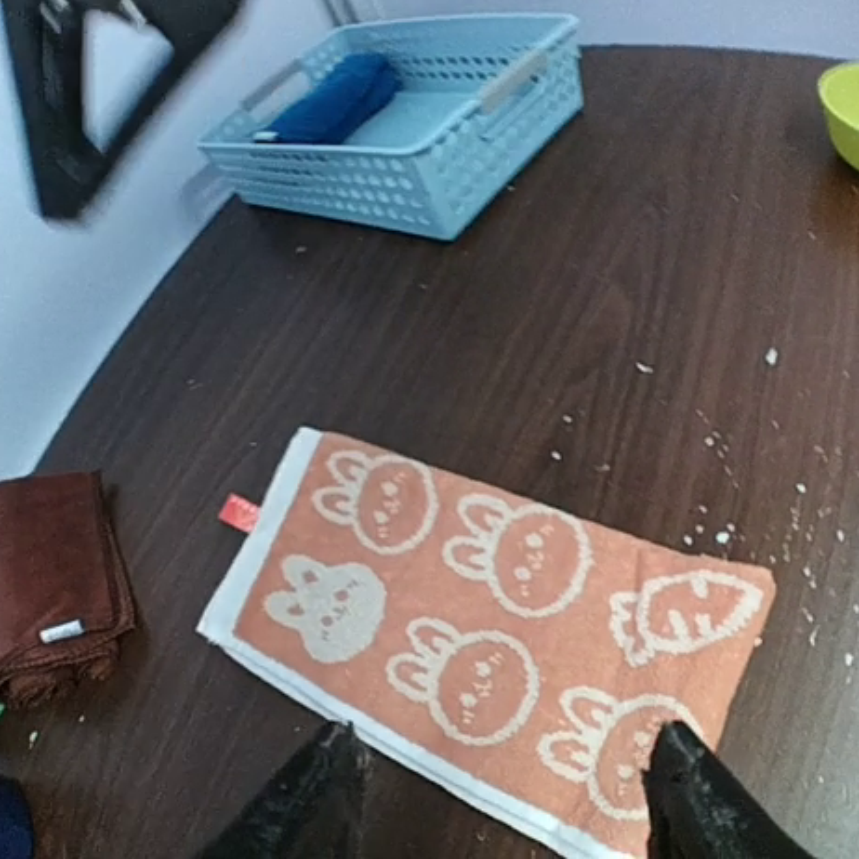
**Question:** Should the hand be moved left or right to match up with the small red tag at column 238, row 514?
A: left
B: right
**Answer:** A

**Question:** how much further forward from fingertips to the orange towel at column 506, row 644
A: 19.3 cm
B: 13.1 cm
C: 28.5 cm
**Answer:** B

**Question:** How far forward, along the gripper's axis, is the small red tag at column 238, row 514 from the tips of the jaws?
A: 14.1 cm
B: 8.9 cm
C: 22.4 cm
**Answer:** C

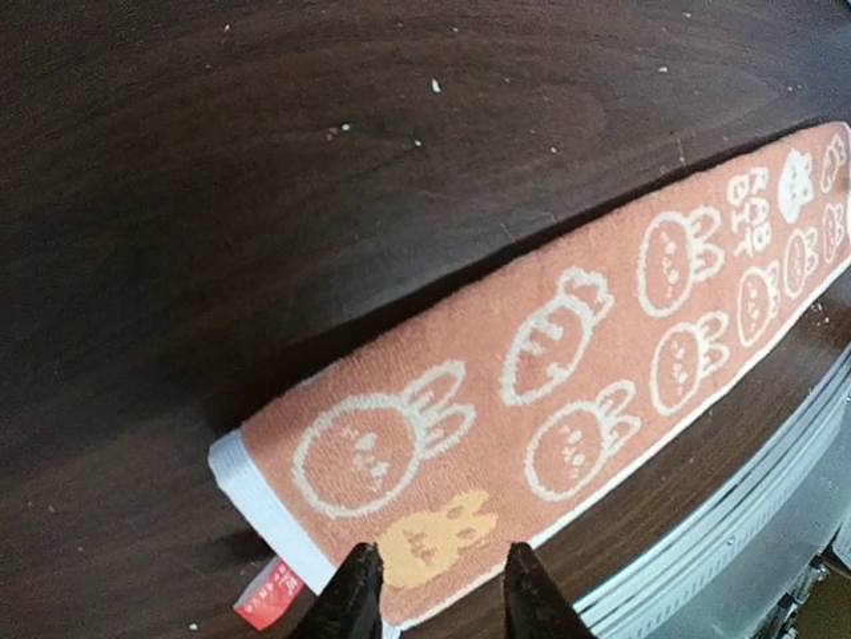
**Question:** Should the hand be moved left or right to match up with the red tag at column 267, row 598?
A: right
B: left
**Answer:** B

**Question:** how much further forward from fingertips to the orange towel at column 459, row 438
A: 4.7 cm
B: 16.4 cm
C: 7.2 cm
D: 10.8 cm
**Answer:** C

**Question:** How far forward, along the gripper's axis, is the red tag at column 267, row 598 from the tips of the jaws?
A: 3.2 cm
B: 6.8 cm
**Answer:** A

